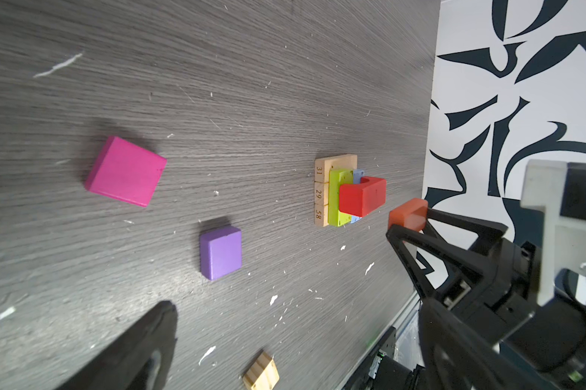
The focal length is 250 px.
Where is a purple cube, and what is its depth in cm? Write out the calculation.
Position in the image: (220, 252)
Edges: (200, 253), (241, 252)
Size in pixels = √((241 - 200)² + (253 - 252)²) = 41 px
True size ≈ 3.2 cm
Depth = focal length · true size / size in pixels = 250 · 3.2 / 41 = 19.5 cm
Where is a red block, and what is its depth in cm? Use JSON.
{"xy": [361, 195], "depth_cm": 26.0}
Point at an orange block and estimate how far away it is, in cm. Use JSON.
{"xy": [407, 215], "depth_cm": 23.1}
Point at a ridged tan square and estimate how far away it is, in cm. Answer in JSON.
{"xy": [261, 380], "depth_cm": 23.9}
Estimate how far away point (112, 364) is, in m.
0.07
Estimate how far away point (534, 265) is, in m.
0.18
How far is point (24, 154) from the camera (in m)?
0.12
